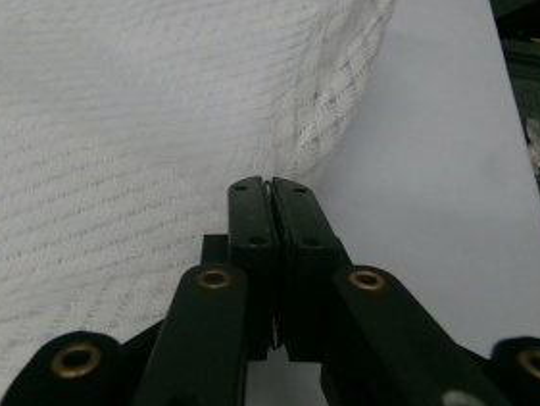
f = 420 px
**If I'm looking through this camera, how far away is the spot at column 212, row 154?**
I'd estimate 0.162 m.

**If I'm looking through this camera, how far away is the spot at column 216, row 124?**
I'd estimate 0.169 m.

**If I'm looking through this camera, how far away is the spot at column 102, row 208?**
I'd estimate 0.136 m.

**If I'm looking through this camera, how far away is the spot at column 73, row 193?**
I'd estimate 0.142 m.

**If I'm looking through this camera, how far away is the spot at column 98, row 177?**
I'd estimate 0.147 m.

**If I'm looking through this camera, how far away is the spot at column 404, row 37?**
I'd estimate 0.204 m.

